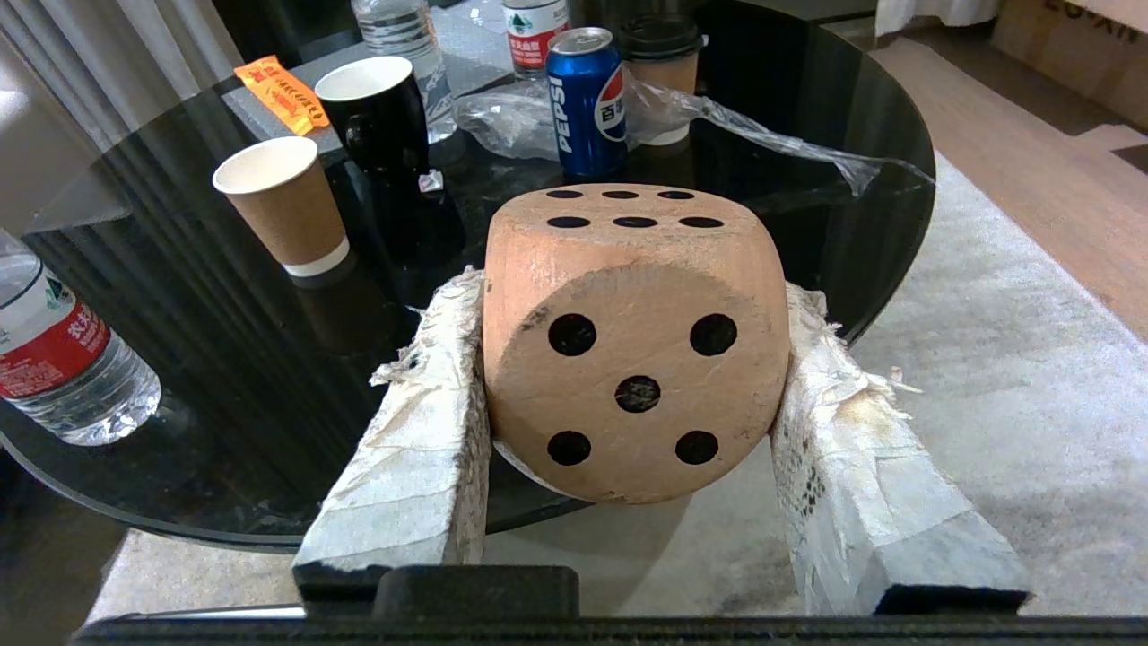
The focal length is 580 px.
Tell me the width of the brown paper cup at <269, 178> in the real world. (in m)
~0.069 meters.
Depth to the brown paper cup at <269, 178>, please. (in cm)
~44.2 centimeters.
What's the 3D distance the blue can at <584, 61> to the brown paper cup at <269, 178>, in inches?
~10.6 inches.
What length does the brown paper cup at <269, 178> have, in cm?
~11.5 centimeters.
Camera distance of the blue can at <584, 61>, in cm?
~48.5 centimeters.
